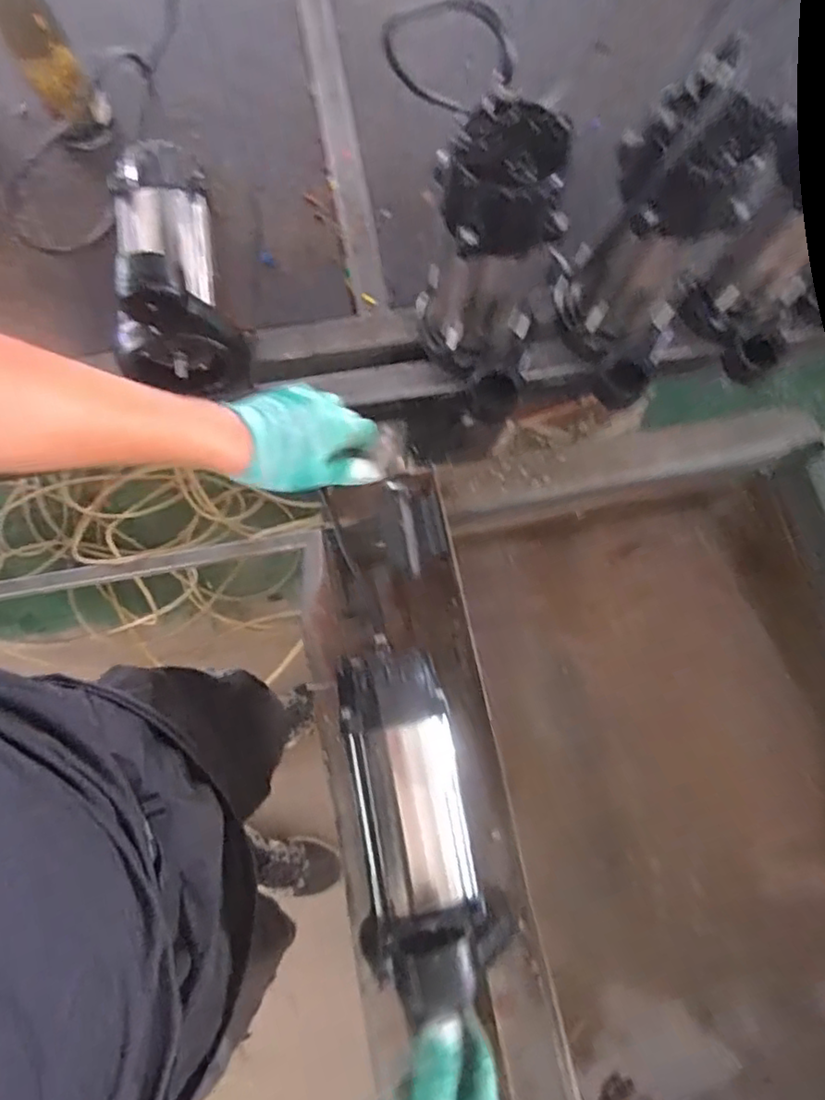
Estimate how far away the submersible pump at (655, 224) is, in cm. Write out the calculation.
Edge pixels: (740, 39), (561, 337)
True size ≈ 31.0 cm
Size in pixels = √((740 - 561)² + (337 - 39)²) = 348 px
Focal length ≈ 590 px
Distance from the camera = focal length · true size / size in pixels = 590 · 31.0 / 348 = 52.6 cm
